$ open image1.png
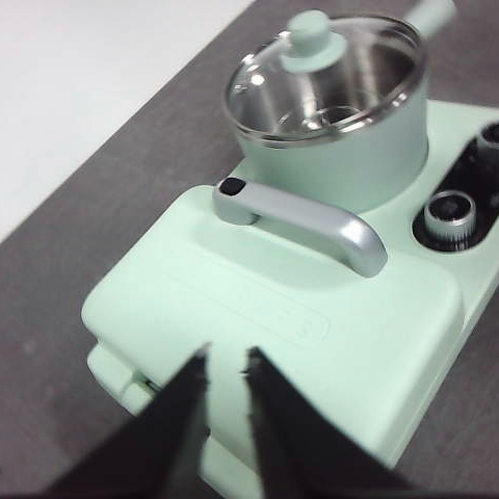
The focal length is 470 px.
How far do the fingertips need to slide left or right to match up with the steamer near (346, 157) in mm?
right by 84
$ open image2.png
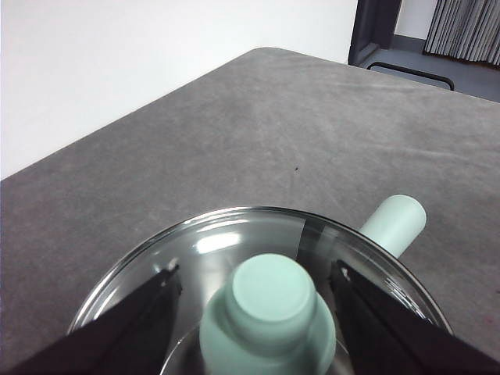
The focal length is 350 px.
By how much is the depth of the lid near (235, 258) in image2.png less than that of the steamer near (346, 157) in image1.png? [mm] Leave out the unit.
138
